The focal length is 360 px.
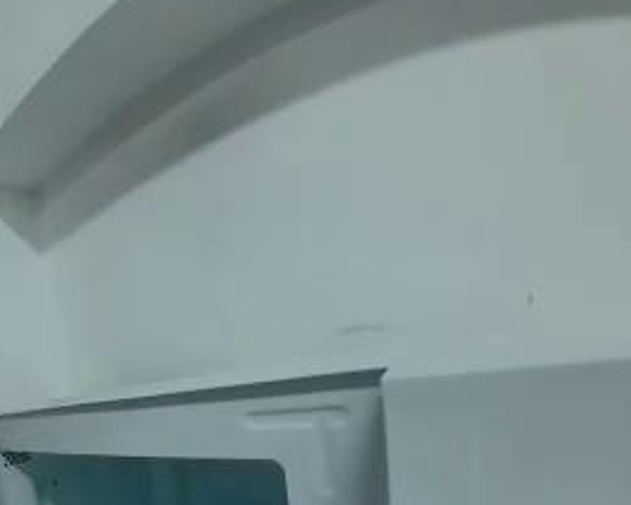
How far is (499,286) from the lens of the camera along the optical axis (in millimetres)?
366

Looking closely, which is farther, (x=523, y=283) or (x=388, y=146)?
(x=388, y=146)

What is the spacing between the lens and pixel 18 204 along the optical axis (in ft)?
2.03

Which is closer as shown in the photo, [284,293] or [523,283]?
[523,283]

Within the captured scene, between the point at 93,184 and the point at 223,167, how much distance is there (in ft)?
0.89

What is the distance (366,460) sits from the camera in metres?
0.11

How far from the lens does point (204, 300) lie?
470 millimetres

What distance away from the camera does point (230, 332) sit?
449 millimetres

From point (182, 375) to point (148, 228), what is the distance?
22.8cm

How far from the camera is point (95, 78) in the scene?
49.0 cm

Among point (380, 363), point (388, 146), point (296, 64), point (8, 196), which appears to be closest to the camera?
point (380, 363)

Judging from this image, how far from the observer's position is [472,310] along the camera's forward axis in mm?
369

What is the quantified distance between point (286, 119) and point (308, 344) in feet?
0.89

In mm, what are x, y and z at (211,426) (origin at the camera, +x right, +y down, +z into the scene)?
(-41, 71, 136)

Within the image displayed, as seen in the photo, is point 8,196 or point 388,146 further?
point 8,196

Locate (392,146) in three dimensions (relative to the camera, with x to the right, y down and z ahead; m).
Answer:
(0.083, -0.114, 0.425)

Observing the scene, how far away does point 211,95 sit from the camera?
519mm

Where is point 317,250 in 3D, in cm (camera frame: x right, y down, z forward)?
(0.3, -0.3, 43.1)

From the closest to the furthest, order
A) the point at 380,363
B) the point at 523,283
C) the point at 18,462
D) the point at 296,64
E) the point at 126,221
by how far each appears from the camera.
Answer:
the point at 380,363 < the point at 18,462 < the point at 523,283 < the point at 296,64 < the point at 126,221

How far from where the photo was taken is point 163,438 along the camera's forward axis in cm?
14.4

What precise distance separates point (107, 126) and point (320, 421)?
0.65 m

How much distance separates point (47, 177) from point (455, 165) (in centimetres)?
70.3

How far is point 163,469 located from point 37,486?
0.20 m
